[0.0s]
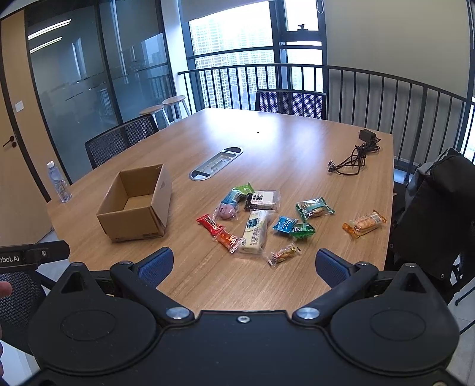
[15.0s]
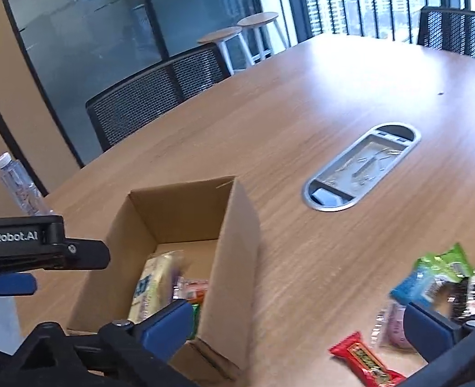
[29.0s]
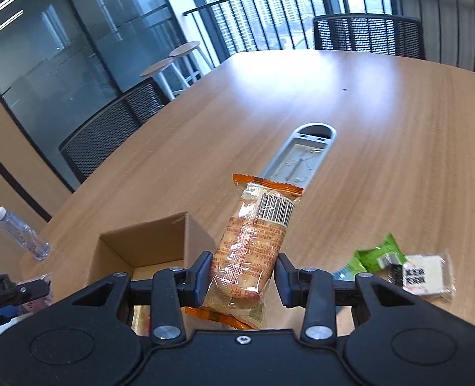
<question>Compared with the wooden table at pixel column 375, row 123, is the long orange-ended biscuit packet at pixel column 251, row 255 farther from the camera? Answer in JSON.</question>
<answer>{"result": false}</answer>
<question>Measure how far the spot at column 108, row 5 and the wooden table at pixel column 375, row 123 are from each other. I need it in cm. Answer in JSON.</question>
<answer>{"result_cm": 220.7}</answer>
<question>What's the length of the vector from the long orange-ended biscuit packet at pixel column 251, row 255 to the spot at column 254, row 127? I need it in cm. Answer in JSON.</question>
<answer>{"result_cm": 49.2}</answer>
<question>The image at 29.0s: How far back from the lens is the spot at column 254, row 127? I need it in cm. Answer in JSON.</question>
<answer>{"result_cm": 58.5}</answer>
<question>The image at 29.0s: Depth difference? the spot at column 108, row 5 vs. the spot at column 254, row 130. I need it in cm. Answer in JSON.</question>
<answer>{"result_cm": 93.7}</answer>
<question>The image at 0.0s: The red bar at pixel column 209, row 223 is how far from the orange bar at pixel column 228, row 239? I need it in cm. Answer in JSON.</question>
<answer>{"result_cm": 8.2}</answer>
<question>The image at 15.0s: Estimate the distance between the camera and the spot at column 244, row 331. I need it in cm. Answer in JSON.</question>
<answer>{"result_cm": 30.0}</answer>
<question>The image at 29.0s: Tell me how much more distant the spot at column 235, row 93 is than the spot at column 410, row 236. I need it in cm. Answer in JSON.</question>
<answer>{"result_cm": 44.8}</answer>
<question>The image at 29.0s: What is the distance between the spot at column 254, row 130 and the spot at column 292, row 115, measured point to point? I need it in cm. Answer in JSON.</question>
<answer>{"result_cm": 9.4}</answer>
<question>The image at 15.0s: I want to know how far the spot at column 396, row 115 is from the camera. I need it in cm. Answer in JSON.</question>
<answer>{"result_cm": 57.8}</answer>
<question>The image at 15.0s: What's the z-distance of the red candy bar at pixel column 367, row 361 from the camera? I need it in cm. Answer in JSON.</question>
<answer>{"result_cm": 25.8}</answer>
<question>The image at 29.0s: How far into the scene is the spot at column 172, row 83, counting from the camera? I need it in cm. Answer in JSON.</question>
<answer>{"result_cm": 190.3}</answer>
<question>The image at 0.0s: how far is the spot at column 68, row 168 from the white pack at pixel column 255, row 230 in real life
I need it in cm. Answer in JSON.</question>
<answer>{"result_cm": 221.6}</answer>
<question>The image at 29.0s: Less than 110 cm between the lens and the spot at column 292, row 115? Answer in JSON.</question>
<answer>{"result": true}</answer>
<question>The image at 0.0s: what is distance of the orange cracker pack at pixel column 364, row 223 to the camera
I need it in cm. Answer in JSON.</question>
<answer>{"result_cm": 44.5}</answer>
